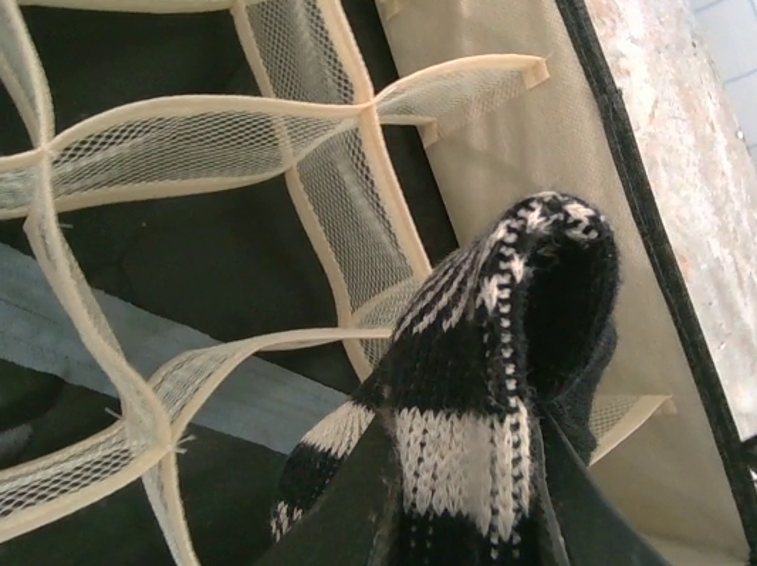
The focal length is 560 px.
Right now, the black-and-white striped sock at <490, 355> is 40 mm from the gripper tips.
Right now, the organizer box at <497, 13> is 165 mm from the gripper tips.
